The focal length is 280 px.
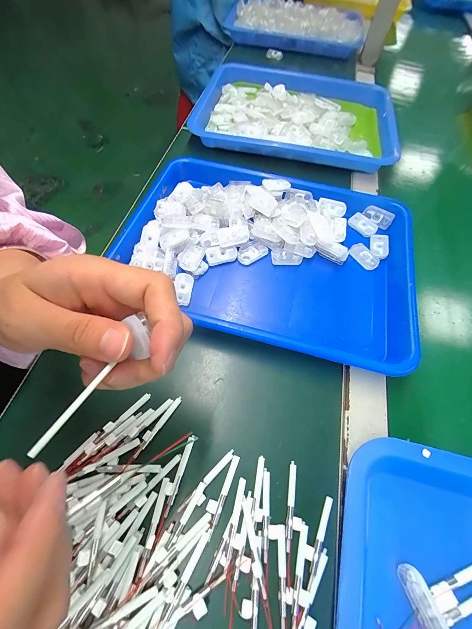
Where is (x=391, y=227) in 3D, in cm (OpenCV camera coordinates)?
(20.6, -11.5, 36.5)

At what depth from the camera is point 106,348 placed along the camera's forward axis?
0.392 feet

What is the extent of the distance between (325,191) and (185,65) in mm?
1031

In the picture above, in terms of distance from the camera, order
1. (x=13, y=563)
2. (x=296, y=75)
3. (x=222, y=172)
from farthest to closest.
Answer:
(x=296, y=75)
(x=222, y=172)
(x=13, y=563)

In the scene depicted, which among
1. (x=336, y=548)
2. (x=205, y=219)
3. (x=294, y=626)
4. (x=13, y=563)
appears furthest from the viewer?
(x=205, y=219)

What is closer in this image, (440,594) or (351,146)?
(440,594)

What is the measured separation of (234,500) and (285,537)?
4.6 centimetres

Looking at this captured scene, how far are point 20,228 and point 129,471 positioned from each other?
21.9cm

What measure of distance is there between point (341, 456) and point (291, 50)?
33.67 inches

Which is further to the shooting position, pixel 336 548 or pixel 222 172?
pixel 222 172

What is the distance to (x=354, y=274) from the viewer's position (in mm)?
332

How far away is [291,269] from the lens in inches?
13.02

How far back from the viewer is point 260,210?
34.5cm

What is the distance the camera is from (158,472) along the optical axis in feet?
0.74

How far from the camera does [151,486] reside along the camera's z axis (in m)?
0.22

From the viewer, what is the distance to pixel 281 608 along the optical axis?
0.621 feet

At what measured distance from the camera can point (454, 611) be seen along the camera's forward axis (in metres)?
0.18

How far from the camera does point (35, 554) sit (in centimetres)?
8.5

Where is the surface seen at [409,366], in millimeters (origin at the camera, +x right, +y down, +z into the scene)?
(159, 47, 254)

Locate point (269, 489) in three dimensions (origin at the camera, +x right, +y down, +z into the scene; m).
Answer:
(0.027, 0.141, 0.223)

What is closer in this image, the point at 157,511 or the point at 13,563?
the point at 13,563

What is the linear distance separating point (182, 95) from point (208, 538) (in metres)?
1.48

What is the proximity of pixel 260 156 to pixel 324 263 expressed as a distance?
0.753 ft
